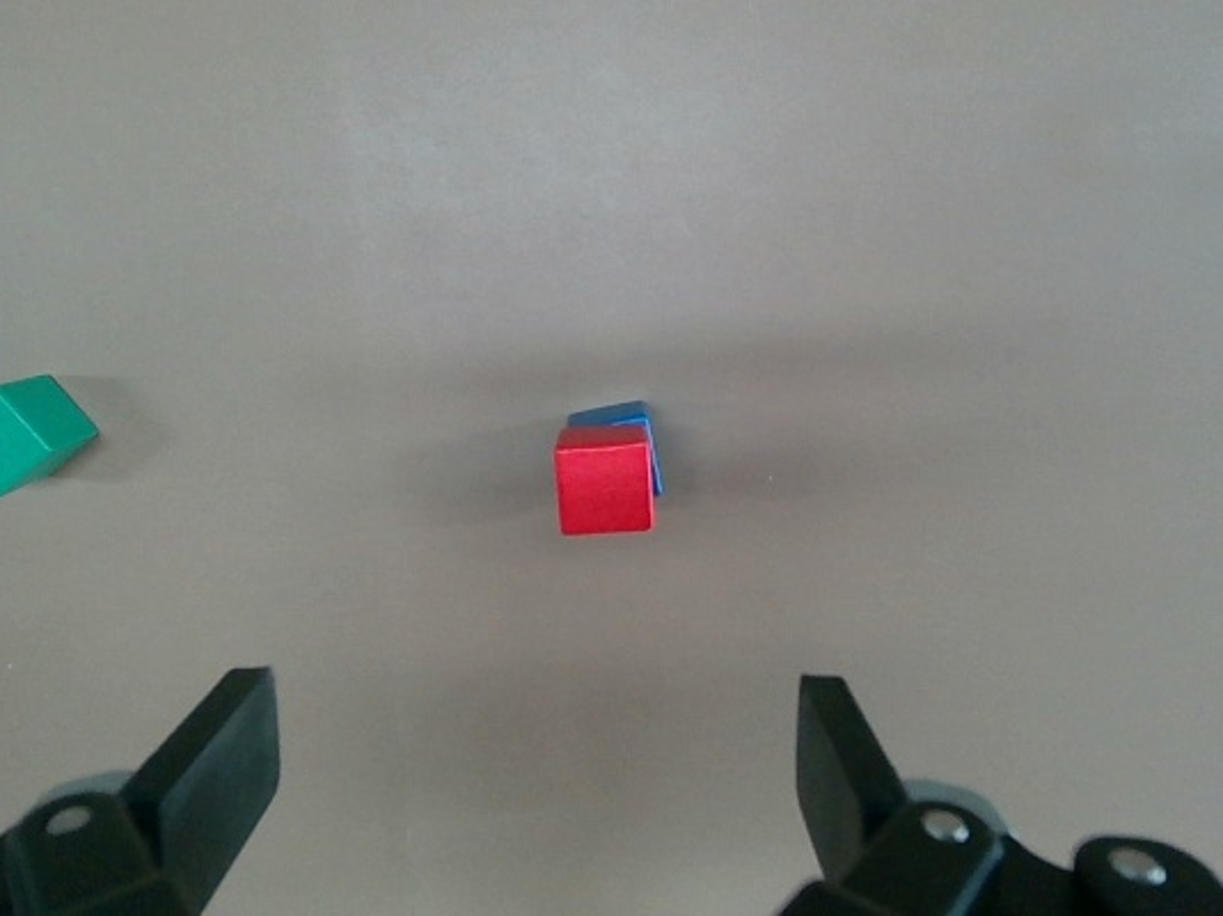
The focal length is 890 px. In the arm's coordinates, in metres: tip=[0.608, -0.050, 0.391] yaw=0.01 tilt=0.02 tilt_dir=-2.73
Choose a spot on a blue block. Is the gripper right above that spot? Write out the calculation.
Blue block: pixel (630, 413)
Going straight down, the gripper lands at: (589, 388)
Error right in the picture ≈ 0.025 m
Error up in the picture ≈ -0.011 m
Picture right, in the arm's axes = (cos(yaw), sin(yaw)) = (cos(0.01), sin(0.01)) = (1.000, 0.010)
Picture up, in the arm's axes = (-sin(yaw), cos(yaw)) = (-0.010, 1.000)
Move = error right · picture right + error up · picture up = 0.025 · (1.000, 0.010) + (-0.011) · (-0.010, 1.000) = (0.025, -0.011) m
Target = tip + move = (0.608, -0.050) + (0.025, -0.011) = (0.633, -0.061) m
Distance to move = √(0.025² + (-0.011)²) = 0.027 m
Lined up (within 0.02 m)? 0.027 ≥ 0.02, so no
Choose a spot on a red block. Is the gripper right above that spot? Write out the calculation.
Red block: pixel (605, 482)
Going straight down, the gripper lands at: (589, 388)
Error right in the picture ≈ 0.010 m
Error up in the picture ≈ -0.036 m
Picture right, in the arm's axes = (cos(yaw), sin(yaw)) = (cos(0.01), sin(0.01)) = (1.000, 0.010)
Picture up, in the arm's axes = (-sin(yaw), cos(yaw)) = (-0.010, 1.000)
Move = error right · picture right + error up · picture up = 0.010 · (1.000, 0.010) + (-0.036) · (-0.010, 1.000) = (0.010, -0.036) m
Target = tip + move = (0.608, -0.050) + (0.010, -0.036) = (0.618, -0.086) m
Distance to move = √(0.010² + (-0.036)²) = 0.037 m
Lined up (within 0.02 m)? 0.037 ≥ 0.02, so no
